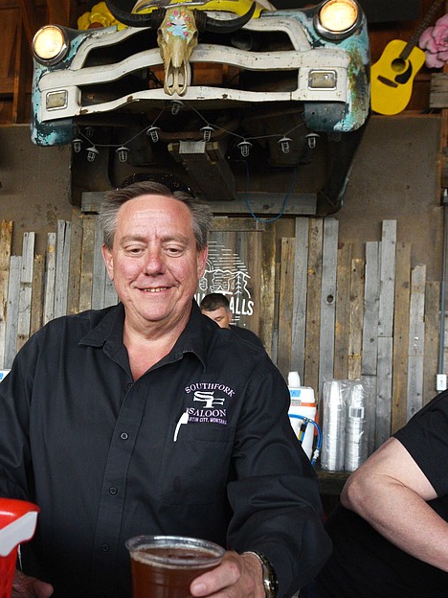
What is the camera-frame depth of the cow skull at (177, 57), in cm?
313.5
